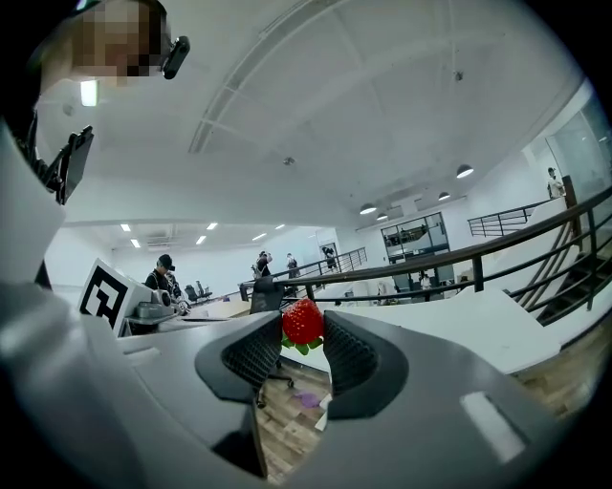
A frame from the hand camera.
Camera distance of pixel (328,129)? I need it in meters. 2.52 metres
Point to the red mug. not in frame
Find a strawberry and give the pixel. (302,323)
